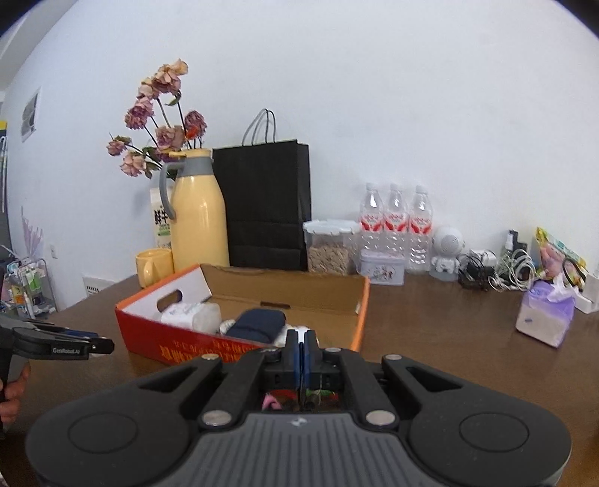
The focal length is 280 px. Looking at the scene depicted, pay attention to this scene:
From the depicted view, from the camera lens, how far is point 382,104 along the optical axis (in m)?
0.613

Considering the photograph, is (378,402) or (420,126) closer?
(378,402)

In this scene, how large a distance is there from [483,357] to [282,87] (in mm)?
792

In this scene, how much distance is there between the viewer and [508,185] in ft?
1.883

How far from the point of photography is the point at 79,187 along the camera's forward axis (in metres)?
1.004

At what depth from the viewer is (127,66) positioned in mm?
757

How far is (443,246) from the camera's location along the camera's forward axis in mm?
623

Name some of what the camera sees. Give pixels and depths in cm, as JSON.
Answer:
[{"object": "white wall", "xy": [374, 94], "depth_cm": 60.9}]

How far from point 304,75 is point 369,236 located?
48.6cm

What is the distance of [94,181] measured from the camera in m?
0.962

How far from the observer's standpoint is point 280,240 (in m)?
0.680

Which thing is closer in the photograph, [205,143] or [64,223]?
[205,143]

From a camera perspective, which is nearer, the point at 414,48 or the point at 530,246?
the point at 414,48

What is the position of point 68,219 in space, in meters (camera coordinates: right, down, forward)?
(-1.241, -0.273, 1.092)

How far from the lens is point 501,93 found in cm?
49.5

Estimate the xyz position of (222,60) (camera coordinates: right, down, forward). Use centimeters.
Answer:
(-24.8, -66.8, 67.5)

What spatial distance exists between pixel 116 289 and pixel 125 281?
0.185ft

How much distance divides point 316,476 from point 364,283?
42.5 centimetres
